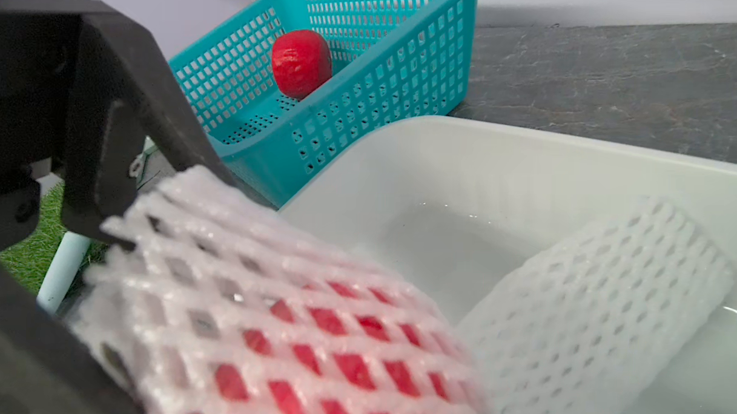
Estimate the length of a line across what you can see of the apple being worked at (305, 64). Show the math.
Actual size ≈ 6.8 cm
Opposite edges: (272, 67), (331, 62)
Size in pixels = √((331 − 272)² + (67 − 62)²) = 59 px
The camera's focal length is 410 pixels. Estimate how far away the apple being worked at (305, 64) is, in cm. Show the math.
Depth = focal length × actual size ÷ size in pixels = 410 × 6.8 ÷ 59 = 47.3 cm
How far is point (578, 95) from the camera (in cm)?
31.2
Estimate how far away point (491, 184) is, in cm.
23.6
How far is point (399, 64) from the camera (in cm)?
28.7
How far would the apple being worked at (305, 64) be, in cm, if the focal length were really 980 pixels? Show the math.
Depth = focal length × actual size ÷ size in pixels = 980 × 6.8 ÷ 59 = 112.9 cm
